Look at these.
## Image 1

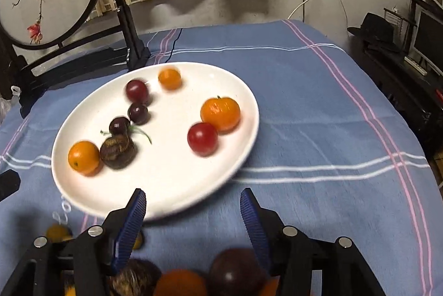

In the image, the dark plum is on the left.
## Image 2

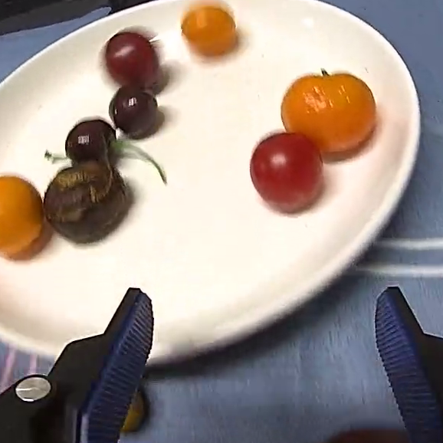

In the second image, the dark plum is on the left.
